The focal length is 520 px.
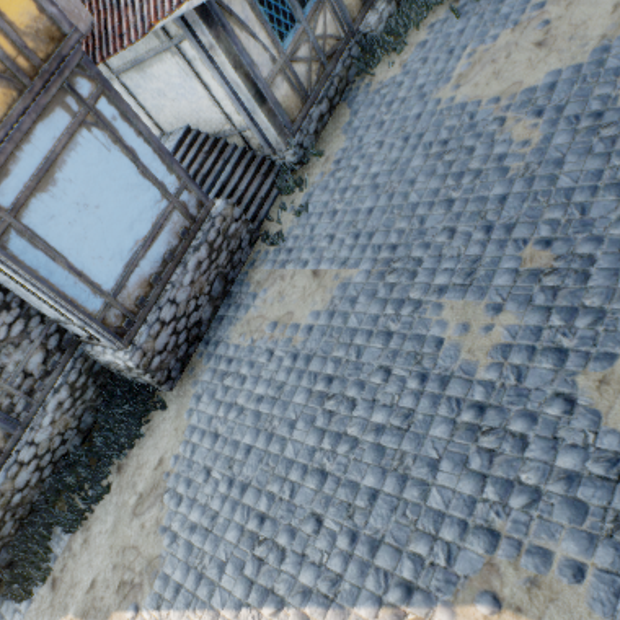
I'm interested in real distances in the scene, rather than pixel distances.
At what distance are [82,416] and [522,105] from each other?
8.50 metres

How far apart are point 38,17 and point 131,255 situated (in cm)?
320

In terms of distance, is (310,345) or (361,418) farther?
(310,345)

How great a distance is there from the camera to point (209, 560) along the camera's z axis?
19.9 feet

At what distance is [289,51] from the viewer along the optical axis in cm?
1029

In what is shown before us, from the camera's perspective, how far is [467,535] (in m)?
4.86

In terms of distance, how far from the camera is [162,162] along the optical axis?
8538 millimetres

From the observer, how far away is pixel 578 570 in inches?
169

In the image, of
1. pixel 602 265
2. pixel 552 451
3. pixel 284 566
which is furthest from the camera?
pixel 602 265

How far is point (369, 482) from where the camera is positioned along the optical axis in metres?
5.70

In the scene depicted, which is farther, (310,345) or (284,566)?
(310,345)

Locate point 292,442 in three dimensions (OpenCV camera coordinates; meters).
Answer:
(-0.24, 1.74, 6.57)

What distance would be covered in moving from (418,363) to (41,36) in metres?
6.45

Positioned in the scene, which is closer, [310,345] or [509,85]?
[310,345]

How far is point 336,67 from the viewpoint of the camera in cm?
1124

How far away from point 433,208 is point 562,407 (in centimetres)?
362

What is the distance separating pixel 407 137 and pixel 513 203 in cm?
270

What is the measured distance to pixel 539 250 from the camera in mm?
6539

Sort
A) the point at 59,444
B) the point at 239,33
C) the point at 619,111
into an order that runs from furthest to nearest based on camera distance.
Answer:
the point at 239,33 > the point at 59,444 > the point at 619,111

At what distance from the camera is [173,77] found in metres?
10.00

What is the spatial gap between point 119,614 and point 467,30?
10897 millimetres

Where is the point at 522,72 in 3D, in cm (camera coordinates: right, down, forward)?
(303, -335, 870)

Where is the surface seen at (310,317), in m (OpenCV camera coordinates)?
(-0.02, 0.16, 7.84)
